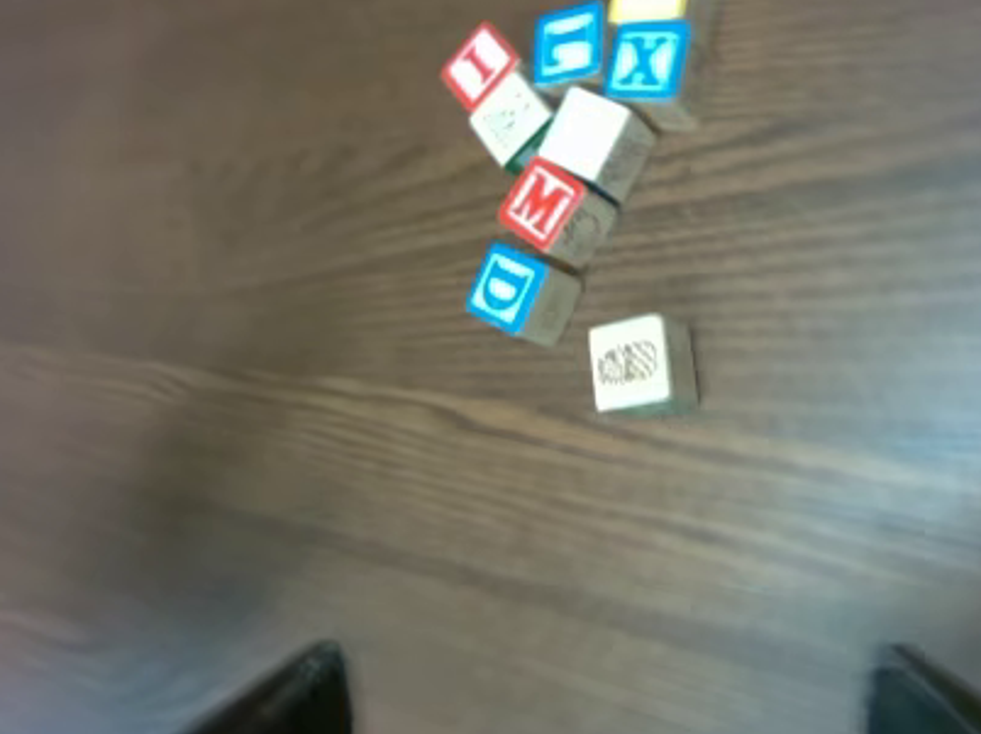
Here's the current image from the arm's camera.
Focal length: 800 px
Would a 6 centimetres gap between the fingers be too small for the green-print block near 643,362?
(1) Yes (2) No

2

Does the blue-print block near 508,288 measure wider than 2 centimetres?
(1) No (2) Yes

2

Hey, the place where the blue-print block near 508,288 is: how would the green-print block near 643,362 have to move to get there, in the camera's left/right, up/down and forward/back?
(1) 5.2 centimetres left, 3.0 centimetres up, 3.0 centimetres forward (2) 5.2 centimetres right, 3.0 centimetres up, 3.0 centimetres forward (3) 5.2 centimetres left, 3.0 centimetres down, 3.0 centimetres forward (4) 5.2 centimetres right, 3.0 centimetres down, 3.0 centimetres forward

1

